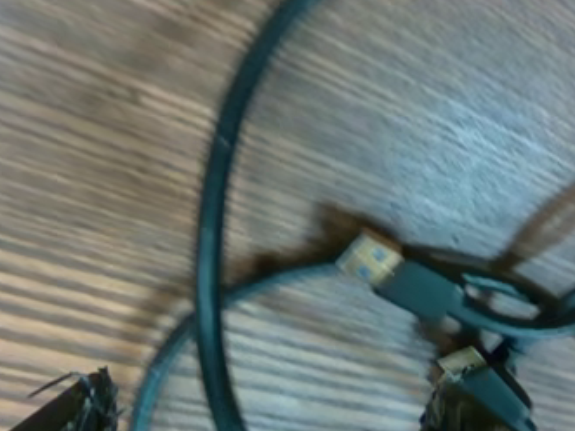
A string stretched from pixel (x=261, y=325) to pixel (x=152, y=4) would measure 8.5 centimeters.
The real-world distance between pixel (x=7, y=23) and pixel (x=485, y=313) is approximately 13.0 centimeters.
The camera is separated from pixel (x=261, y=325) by 15.2 centimeters.
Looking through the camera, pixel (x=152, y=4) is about 11.3 centimeters away.
